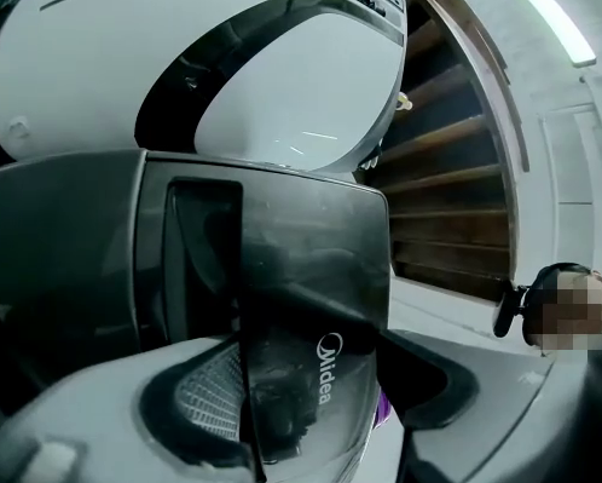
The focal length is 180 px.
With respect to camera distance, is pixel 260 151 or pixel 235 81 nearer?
pixel 235 81

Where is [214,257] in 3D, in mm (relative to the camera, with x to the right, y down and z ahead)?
(-40, 7, 81)

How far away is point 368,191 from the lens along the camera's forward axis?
0.103m

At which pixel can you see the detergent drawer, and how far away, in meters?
(312, 282), 0.089 meters

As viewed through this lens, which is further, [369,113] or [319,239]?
[369,113]

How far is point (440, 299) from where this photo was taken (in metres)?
1.326

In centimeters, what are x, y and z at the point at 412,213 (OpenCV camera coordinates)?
(93.1, -23.5, 136.5)

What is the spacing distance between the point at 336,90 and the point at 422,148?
118.5 cm

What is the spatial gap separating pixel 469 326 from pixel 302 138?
175.4 centimetres

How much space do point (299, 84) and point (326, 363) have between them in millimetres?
345

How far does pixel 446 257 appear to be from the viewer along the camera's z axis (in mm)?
1324

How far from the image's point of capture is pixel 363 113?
288 millimetres

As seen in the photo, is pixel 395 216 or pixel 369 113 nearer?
pixel 369 113

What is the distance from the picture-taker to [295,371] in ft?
0.271

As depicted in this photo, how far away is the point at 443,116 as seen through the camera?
0.778 m

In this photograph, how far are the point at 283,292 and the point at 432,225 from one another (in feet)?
5.501

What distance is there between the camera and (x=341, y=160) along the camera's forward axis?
1.336 feet

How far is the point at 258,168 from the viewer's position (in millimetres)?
80
